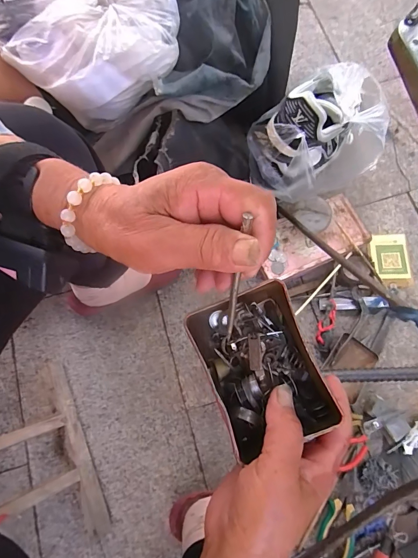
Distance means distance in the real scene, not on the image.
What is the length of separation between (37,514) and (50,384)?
0.717 feet

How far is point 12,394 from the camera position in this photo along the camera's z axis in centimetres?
67.3

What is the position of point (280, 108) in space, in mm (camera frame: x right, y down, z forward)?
(125, -298, 590)

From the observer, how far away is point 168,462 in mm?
622

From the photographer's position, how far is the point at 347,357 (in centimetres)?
64.1

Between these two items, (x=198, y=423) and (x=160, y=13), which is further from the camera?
(x=198, y=423)

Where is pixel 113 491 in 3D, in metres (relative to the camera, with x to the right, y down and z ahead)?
(-0.169, 0.378, 0.614)

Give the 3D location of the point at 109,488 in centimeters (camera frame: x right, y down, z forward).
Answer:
(-17.5, 37.4, 61.4)

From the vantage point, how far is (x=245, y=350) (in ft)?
0.854

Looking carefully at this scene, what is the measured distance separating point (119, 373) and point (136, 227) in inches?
21.78

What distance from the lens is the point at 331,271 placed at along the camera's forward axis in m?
0.673

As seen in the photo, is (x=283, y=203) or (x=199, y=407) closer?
(x=199, y=407)

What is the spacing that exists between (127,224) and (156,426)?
55.4 cm

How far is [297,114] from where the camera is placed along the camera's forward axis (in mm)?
558

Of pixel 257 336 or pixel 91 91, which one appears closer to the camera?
pixel 257 336

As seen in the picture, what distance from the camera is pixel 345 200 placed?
68.6 cm

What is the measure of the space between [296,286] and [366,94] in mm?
399

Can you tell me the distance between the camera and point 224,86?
1.776 feet

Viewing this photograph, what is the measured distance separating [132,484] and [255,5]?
85.0cm

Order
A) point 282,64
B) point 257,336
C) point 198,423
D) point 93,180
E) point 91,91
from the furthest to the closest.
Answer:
1. point 282,64
2. point 198,423
3. point 91,91
4. point 257,336
5. point 93,180

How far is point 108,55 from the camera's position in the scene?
480mm

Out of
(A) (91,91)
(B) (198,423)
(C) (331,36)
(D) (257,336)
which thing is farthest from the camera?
(C) (331,36)

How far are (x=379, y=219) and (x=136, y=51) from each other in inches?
22.14
